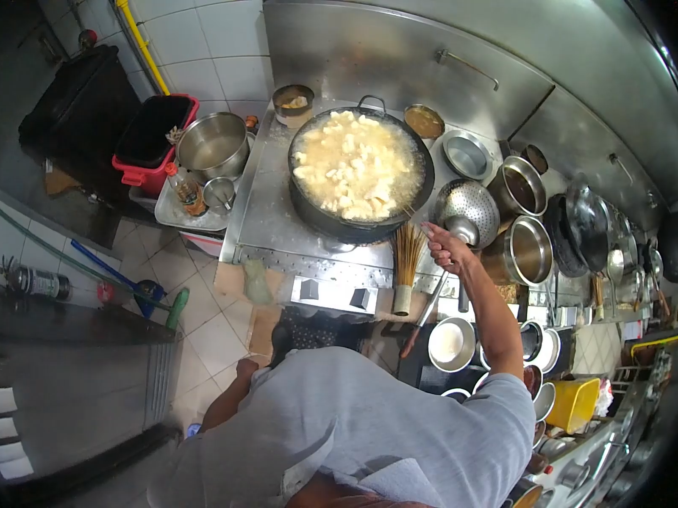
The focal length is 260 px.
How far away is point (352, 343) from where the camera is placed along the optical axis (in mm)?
1388

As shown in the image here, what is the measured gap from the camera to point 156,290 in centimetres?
131.2

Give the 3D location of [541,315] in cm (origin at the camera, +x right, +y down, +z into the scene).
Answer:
(84.9, 26.6, 81.6)

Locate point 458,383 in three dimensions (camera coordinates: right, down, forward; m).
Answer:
(0.410, 0.439, 0.739)

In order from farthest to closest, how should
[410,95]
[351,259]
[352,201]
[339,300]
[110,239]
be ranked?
[110,239]
[410,95]
[351,259]
[339,300]
[352,201]

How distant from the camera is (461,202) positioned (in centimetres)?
84.7

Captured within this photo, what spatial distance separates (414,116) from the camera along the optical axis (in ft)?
2.967

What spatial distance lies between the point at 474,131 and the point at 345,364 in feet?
3.919

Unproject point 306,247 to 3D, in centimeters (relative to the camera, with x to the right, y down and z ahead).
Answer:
(-10.5, -1.9, 83.1)

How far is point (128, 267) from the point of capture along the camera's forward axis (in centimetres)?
125.9

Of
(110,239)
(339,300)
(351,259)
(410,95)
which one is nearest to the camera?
(339,300)

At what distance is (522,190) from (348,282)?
771mm

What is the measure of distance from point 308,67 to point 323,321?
1299 millimetres

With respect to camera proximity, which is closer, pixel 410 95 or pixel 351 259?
pixel 351 259

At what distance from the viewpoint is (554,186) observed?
0.910 meters

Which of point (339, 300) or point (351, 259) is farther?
point (351, 259)

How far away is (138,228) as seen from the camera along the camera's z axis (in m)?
1.391

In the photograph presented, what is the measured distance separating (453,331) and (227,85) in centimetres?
142.5

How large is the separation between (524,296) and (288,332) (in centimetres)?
118.7

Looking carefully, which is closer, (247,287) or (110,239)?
(247,287)

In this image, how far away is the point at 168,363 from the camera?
108.3 cm

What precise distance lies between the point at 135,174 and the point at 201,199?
39.5 centimetres

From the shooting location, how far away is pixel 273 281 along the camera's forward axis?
74.7 cm
